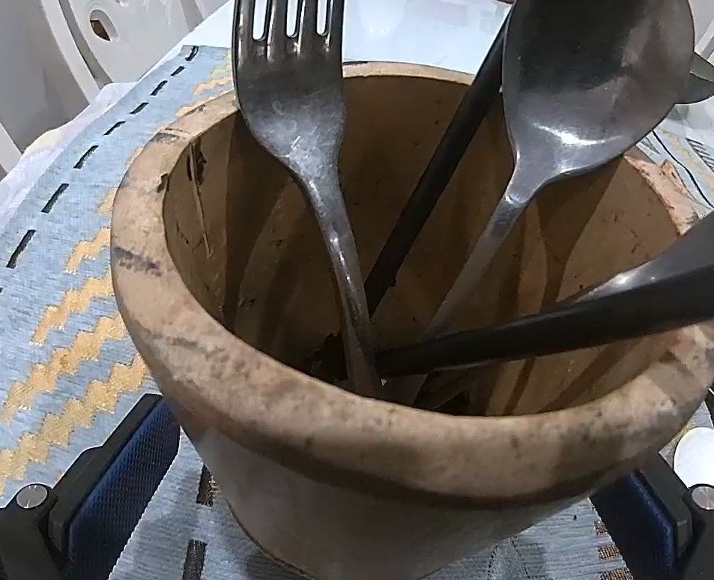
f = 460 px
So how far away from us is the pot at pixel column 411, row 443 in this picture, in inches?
1.6 in.

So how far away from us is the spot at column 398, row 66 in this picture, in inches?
3.8 in.

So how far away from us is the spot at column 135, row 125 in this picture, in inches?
11.4 in.

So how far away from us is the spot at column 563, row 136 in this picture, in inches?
3.2 in.

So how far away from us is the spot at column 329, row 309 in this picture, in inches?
5.6 in.

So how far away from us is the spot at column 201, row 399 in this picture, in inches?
1.7 in.

